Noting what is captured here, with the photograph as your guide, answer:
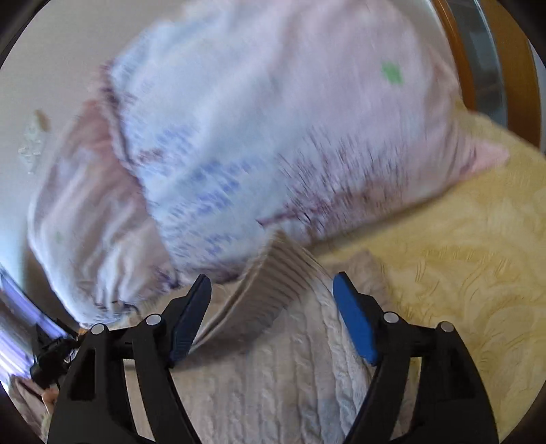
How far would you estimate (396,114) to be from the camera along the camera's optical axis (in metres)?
0.12

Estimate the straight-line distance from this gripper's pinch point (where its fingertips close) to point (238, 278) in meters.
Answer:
0.11

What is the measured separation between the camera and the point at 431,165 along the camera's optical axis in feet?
0.46

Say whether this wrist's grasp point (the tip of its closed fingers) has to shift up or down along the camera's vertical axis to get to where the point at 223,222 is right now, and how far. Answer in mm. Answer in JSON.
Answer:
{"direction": "up", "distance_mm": 36}

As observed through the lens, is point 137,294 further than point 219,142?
Yes

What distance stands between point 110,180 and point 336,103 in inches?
11.84

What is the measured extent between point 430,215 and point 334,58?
166 mm

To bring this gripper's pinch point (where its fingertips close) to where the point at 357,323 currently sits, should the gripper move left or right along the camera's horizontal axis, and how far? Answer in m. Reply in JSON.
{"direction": "right", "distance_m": 0.035}

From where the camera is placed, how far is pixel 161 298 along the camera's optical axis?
0.27m

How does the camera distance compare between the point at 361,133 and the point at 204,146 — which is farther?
the point at 204,146

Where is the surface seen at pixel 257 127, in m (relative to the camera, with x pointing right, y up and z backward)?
(-0.012, 0.073, -0.152)

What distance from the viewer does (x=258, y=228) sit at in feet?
0.60

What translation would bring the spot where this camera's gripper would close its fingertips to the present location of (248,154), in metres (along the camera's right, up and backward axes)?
(-0.021, 0.090, -0.032)

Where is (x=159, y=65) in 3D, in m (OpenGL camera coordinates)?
(-0.139, 0.190, -0.175)

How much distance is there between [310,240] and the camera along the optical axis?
18.9 centimetres

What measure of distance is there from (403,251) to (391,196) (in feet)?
0.16

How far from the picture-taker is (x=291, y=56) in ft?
0.42

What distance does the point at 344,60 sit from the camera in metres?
0.12

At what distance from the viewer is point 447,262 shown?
12.7 cm

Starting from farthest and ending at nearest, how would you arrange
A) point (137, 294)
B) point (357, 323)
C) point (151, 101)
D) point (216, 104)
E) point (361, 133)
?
1. point (137, 294)
2. point (151, 101)
3. point (216, 104)
4. point (361, 133)
5. point (357, 323)

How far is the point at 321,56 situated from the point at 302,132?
0.07 meters

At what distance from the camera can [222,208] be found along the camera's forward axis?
185mm

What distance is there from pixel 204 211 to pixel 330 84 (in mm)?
156

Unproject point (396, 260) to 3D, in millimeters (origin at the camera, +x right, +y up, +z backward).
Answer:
(106, -33, -158)

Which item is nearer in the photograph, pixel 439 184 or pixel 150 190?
pixel 439 184

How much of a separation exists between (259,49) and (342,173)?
12.9 cm

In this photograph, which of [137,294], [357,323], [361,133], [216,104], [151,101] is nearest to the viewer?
[357,323]
